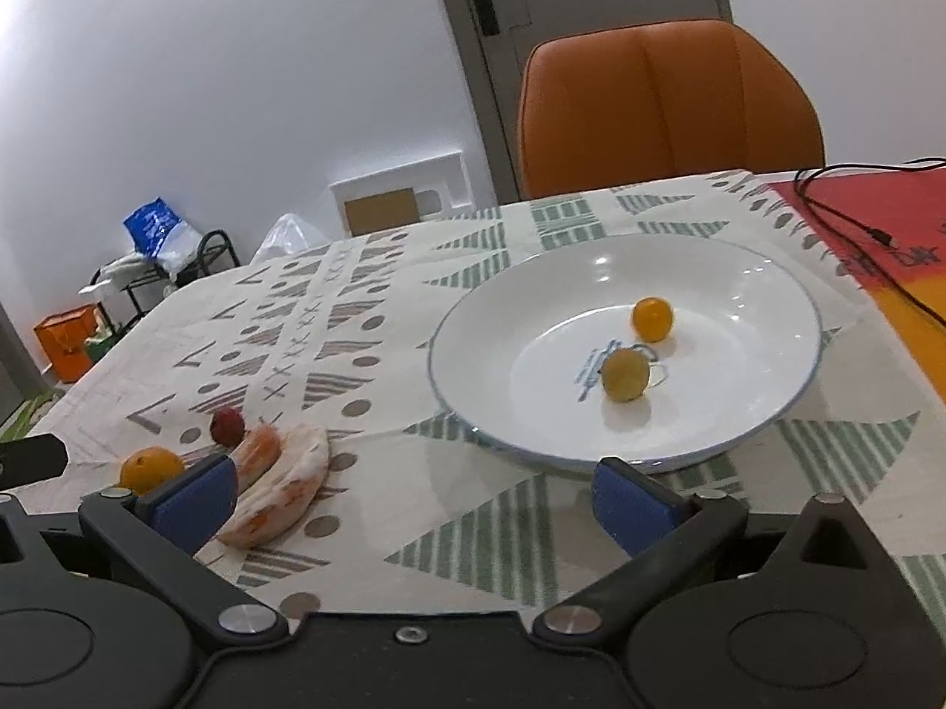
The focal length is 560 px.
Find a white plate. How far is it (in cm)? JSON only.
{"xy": [516, 354], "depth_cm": 32.2}
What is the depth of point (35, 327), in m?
2.297
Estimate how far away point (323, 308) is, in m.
0.460
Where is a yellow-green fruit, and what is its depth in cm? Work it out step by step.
Position in the image: (624, 371)
Edge pixels: (624, 348), (624, 402)
Span in the image = 402 − 348 = 54 px
Real span ≈ 2.7 cm
Depth = focal length × real span ÷ span in the image = 560 × 2.7 ÷ 54 = 28.0 cm
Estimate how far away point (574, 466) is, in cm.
20.2
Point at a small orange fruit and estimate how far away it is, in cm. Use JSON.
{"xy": [653, 314], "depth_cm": 28.9}
